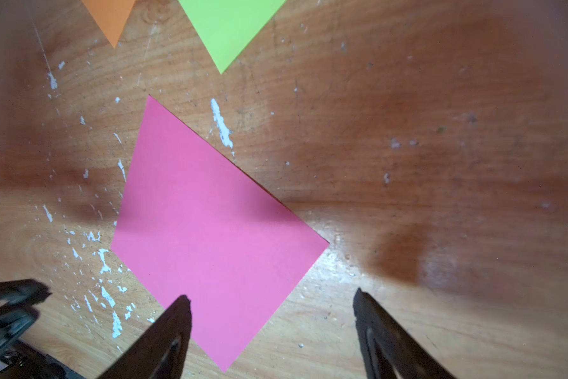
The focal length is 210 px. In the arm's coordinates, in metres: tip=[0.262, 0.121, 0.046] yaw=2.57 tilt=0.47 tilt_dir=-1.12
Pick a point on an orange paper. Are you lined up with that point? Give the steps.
Orange paper: at (109, 10)
Going straight down, the gripper lands at: (297, 263)
Error right in the picture ≈ -0.134 m
Error up in the picture ≈ 0.143 m
Picture right, in the arm's axes = (cos(yaw), sin(yaw)) = (cos(2.57), sin(2.57)) = (-0.841, 0.541)
Picture up, in the arm's axes = (-sin(yaw), cos(yaw)) = (-0.541, -0.841)
Move = error right · picture right + error up · picture up = -0.134 · (-0.841, 0.541) + 0.143 · (-0.541, -0.841) = (0.035, -0.193) m
Target = tip + move = (0.262, 0.121) + (0.035, -0.193) = (0.297, -0.072) m
Length of the move = √(0.035² + (-0.193)²) = 0.196 m
Lined up (within 0.02 m)? 0.196 ≥ 0.02, so no
